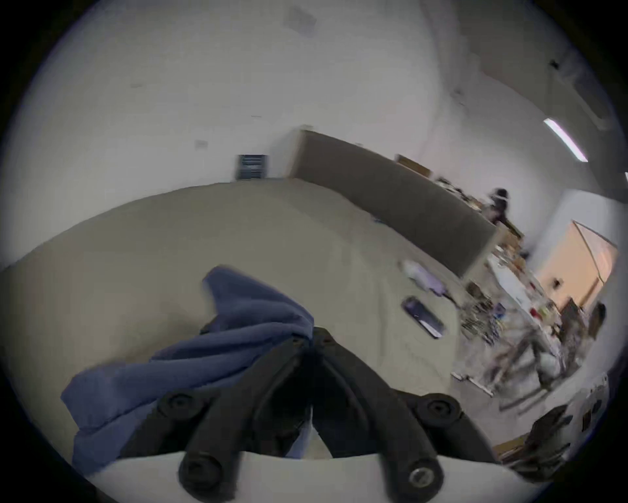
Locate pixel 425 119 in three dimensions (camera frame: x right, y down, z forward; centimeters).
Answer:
(223.5, -268.2, 266.5)

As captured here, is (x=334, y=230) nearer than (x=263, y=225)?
No

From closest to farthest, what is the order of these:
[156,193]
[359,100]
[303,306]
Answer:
[303,306] < [156,193] < [359,100]

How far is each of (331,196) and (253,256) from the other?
1.884 feet

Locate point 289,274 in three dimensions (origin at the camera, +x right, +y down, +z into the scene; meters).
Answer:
(-0.060, 0.053, 0.442)

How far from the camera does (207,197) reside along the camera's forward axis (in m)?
0.633

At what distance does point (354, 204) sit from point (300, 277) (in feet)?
1.889

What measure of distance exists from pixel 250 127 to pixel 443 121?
509.0 centimetres

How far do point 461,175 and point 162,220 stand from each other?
5982mm

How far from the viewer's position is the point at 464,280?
0.650 meters

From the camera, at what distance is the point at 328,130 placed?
1198 mm

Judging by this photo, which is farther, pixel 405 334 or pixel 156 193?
pixel 156 193

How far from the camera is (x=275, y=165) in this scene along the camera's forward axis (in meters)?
1.060

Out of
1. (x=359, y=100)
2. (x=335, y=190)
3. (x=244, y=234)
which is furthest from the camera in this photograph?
(x=359, y=100)

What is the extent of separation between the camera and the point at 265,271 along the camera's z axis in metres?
0.426

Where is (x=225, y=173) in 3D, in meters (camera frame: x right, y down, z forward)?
(-0.460, -0.410, 0.833)

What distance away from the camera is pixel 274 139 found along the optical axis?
0.933 m

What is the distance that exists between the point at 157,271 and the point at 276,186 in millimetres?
698

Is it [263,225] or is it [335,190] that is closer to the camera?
[263,225]

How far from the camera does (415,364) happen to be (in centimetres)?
33.5

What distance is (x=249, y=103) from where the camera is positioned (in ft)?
2.212

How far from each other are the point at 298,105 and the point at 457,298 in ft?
4.188

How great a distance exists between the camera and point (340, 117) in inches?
46.89
